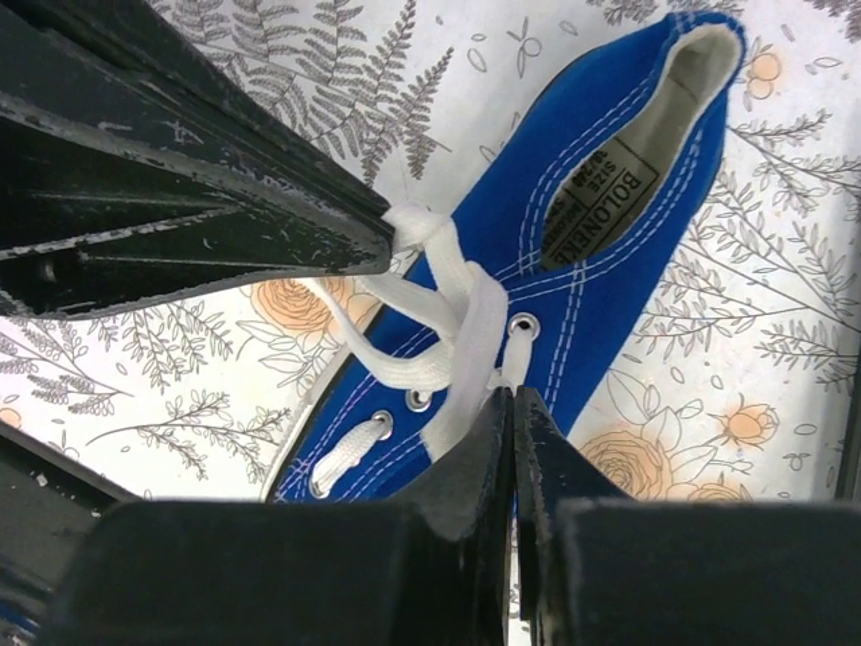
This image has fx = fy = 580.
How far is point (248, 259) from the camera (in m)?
0.14
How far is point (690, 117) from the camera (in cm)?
14.6
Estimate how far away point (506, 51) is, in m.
0.21
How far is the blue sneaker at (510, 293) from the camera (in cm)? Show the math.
Physical size ≈ 18.5 cm
Opposite edges: (275, 483), (724, 122)
Apparent size = √((724 − 275)² + (483 − 122)²) = 576 px
Distance from the camera = focal length × physical size / apparent size = 580 × 18.5 / 576 = 18.6 cm
